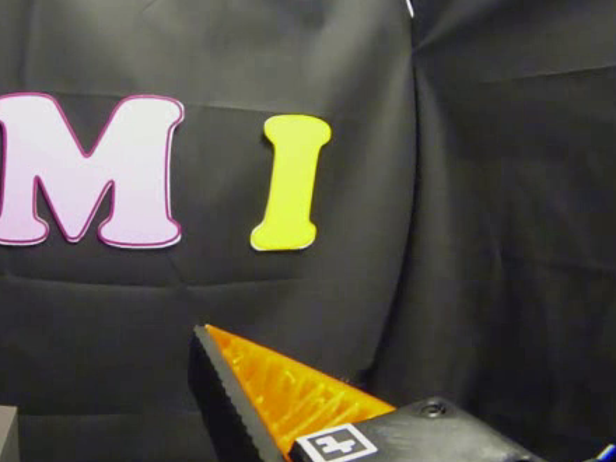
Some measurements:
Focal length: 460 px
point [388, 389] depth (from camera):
1133 mm
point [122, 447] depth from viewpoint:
805 mm
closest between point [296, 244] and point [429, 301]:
Point [296, 244]
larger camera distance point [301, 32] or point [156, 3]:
Point [301, 32]
